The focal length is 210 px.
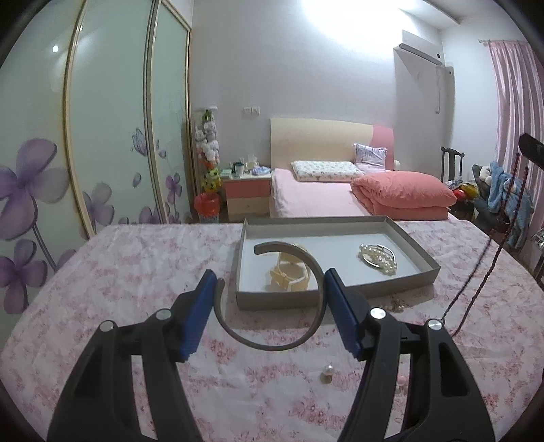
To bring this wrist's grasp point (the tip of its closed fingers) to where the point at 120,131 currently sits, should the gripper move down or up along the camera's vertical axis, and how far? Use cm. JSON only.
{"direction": "up", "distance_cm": 56.6}

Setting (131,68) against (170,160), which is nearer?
(131,68)

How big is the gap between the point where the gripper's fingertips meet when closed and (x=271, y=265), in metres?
0.210

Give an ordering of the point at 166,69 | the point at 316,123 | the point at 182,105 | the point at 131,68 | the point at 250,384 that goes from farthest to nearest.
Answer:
the point at 316,123, the point at 182,105, the point at 166,69, the point at 131,68, the point at 250,384

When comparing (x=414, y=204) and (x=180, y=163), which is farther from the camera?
(x=180, y=163)

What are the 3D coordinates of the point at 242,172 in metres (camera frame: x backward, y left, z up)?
(-2.001, 0.279, 0.483)

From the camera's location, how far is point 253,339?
212mm

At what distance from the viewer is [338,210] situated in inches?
50.72

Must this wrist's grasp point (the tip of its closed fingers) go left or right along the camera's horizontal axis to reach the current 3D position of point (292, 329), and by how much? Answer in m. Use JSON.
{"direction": "right", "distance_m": 0.026}

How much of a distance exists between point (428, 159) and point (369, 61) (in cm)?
152.5

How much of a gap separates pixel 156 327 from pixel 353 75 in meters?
2.585

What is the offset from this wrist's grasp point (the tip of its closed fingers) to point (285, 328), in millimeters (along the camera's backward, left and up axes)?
(-95, -17, -93)

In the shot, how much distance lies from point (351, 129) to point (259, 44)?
1.380 metres

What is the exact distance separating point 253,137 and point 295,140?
45.0 cm

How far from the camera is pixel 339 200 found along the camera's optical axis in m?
1.441

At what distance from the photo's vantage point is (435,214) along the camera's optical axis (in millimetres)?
1104

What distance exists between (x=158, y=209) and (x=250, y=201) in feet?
2.895

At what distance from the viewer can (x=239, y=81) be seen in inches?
71.00

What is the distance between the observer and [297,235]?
420 millimetres

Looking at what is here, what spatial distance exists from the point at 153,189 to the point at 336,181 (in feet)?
4.998

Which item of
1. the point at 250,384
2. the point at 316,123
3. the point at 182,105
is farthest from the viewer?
the point at 316,123

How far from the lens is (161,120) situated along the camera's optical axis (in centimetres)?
135.6

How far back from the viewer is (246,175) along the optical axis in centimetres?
196.7

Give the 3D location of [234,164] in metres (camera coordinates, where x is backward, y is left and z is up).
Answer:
(-2.051, 0.373, 0.584)

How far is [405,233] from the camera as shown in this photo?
0.360 m

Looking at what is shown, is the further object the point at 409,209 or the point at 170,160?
the point at 170,160

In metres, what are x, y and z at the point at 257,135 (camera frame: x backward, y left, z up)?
(-2.064, 0.149, 0.910)
